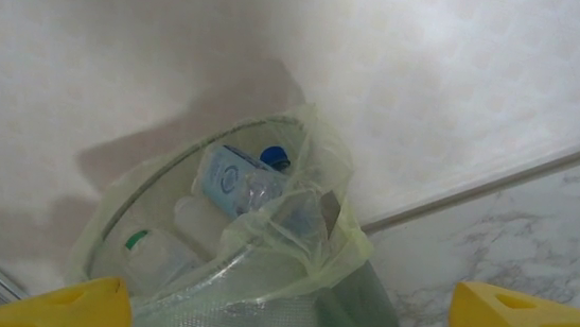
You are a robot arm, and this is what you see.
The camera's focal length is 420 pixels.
Query: Which way does the bottle @ x=156, y=257 travel if it's shoved outward, away from the photo's middle, right or left?
Options: right | left
Result: left
Query: Which way would you flick the bottle @ x=156, y=257, right or left from the camera's view, to widen its gap to the blue cap @ x=274, y=156?
Options: right | left
Result: left
